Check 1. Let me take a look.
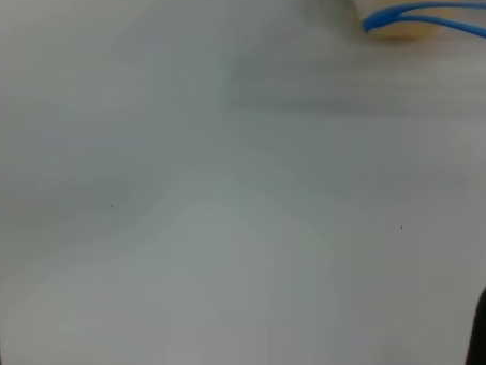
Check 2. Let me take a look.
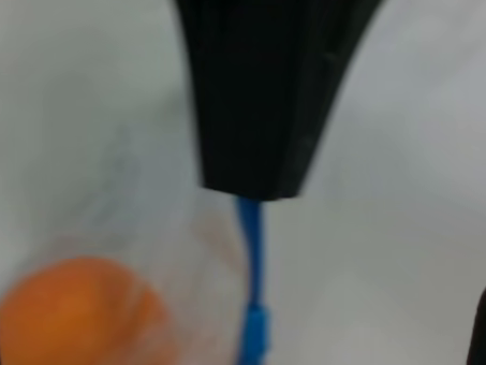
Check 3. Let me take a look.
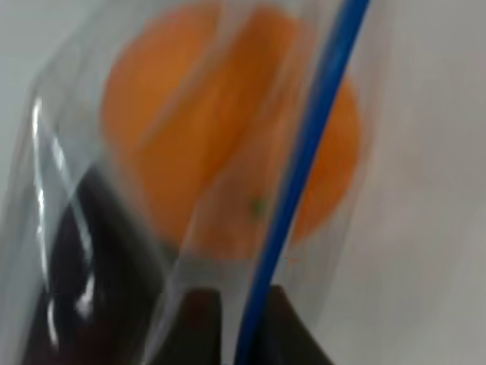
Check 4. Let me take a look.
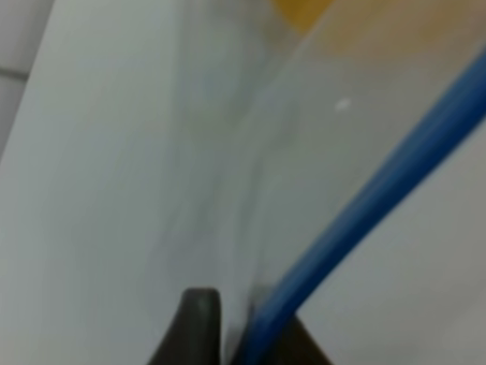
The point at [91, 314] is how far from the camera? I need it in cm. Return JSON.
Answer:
{"answer_cm": 21.0}
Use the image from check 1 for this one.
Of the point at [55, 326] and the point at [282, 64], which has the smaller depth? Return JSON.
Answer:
{"answer": "point at [55, 326]"}
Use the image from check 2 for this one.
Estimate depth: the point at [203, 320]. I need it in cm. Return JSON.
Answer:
{"answer_cm": 32.1}
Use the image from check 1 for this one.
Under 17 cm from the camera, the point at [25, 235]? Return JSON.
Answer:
{"answer": false}
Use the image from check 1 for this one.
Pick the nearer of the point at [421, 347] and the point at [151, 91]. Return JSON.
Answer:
{"answer": "point at [421, 347]"}
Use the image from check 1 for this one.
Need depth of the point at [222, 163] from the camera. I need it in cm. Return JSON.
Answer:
{"answer_cm": 37.6}
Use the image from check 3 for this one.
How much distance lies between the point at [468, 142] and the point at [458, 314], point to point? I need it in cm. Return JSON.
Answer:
{"answer_cm": 5.1}
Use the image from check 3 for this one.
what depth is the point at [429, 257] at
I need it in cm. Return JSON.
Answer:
{"answer_cm": 17.7}
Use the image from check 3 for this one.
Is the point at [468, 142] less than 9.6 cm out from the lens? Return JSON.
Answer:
{"answer": false}
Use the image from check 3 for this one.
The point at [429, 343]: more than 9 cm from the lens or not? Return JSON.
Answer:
{"answer": true}
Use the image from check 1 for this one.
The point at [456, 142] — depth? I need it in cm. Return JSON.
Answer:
{"answer_cm": 39.3}
